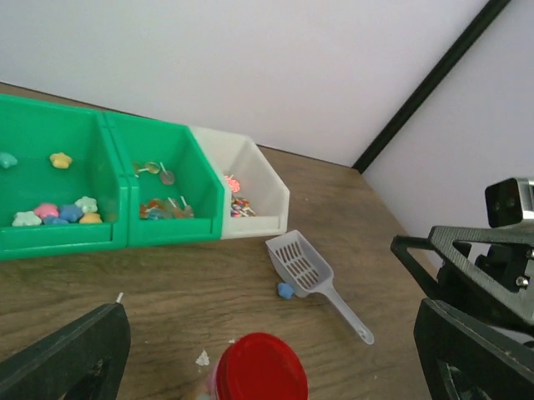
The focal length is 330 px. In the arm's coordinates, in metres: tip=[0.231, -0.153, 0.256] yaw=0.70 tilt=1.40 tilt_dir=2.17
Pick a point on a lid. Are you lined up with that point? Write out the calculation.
Lid: pixel (260, 368)
Spot straight below the gripper: below the image
Error right in the image ≈ 0.057 m
Error up in the image ≈ 0.054 m
Image right, in the arm's axes = (cos(yaw), sin(yaw)) = (cos(0.70), sin(0.70)) = (0.765, 0.644)
Image up, in the arm's axes = (-sin(yaw), cos(yaw)) = (-0.644, 0.765)
Move = error right · image right + error up · image up = 0.057 · (0.765, 0.644) + 0.054 · (-0.644, 0.765) = (0.009, 0.078) m
Target = tip + move = (0.231, -0.153) + (0.009, 0.078) = (0.240, -0.075) m
Length of the move = √(0.009² + 0.078²) = 0.079 m
Lined up (within 0.02 m)? 0.079 ≥ 0.02, so no
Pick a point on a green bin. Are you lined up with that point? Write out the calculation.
Green bin: pixel (37, 129)
Spot straight below the gripper: below the image
Error right in the image ≈ -0.206 m
Error up in the image ≈ 0.305 m
Image right, in the arm's axes = (cos(yaw), sin(yaw)) = (cos(0.70), sin(0.70)) = (0.765, 0.644)
Image up, in the arm's axes = (-sin(yaw), cos(yaw)) = (-0.644, 0.765)
Move = error right · image right + error up · image up = -0.206 · (0.765, 0.644) + 0.305 · (-0.644, 0.765) = (-0.354, 0.101) m
Target = tip + move = (0.231, -0.153) + (-0.354, 0.101) = (-0.123, -0.052) m
Length of the move = √((-0.354)² + 0.101²) = 0.368 m
Lined up (within 0.02 m)? 0.368 ≥ 0.02, so no
